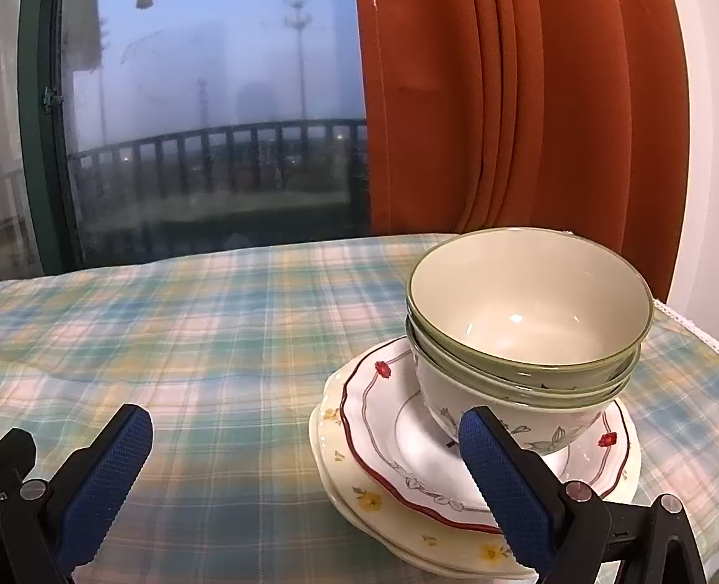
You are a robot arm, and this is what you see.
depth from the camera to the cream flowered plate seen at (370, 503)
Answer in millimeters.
153 millimeters
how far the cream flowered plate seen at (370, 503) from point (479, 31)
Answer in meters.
0.613 meters
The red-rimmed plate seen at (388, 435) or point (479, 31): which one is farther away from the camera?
point (479, 31)
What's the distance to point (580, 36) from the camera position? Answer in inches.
19.1 inches
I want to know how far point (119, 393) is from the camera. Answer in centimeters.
26.7 centimeters
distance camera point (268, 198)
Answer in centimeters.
76.0 centimeters
